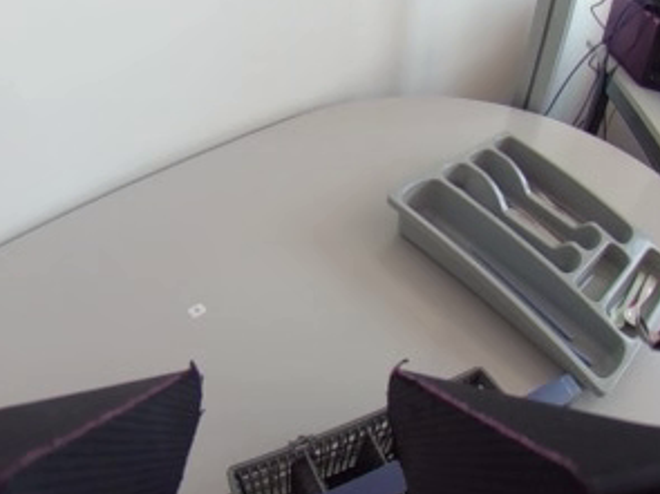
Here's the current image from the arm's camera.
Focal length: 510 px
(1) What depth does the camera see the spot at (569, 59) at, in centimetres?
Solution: It's about 127.6 centimetres away.
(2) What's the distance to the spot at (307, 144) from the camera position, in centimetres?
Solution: The spot at (307, 144) sits about 80.8 centimetres away.
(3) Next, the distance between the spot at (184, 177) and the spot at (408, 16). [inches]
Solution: Best guess: 21.5 inches.
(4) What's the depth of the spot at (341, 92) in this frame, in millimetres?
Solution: Around 925 millimetres.
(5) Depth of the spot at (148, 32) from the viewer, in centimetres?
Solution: Around 60.8 centimetres.
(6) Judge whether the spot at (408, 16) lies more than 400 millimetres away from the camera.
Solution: Yes.
